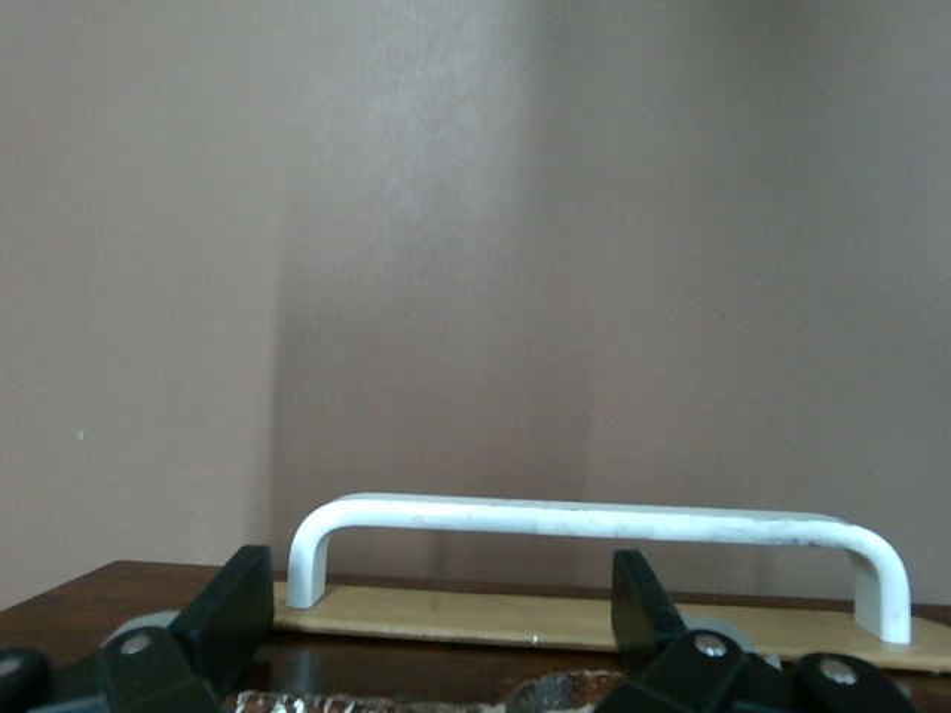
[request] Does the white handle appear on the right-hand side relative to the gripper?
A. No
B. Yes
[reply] B
